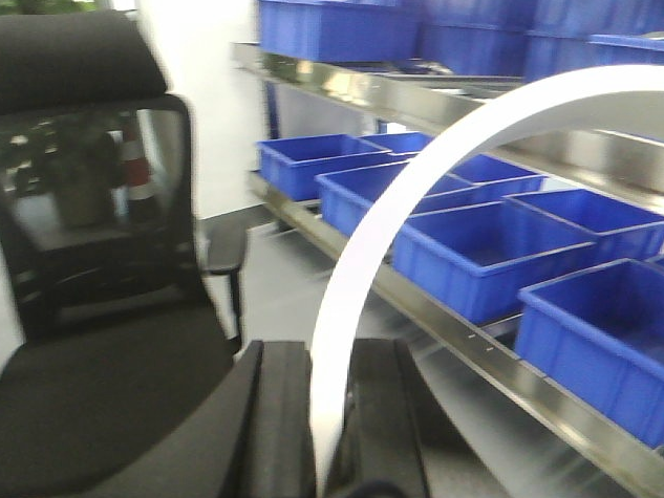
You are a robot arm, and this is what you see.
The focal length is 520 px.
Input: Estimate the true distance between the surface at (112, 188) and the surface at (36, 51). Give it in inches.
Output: 13.1
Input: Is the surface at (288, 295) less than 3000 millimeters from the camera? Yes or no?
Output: yes
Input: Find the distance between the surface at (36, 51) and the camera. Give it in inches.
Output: 42.5
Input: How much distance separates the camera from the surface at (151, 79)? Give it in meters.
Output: 1.238
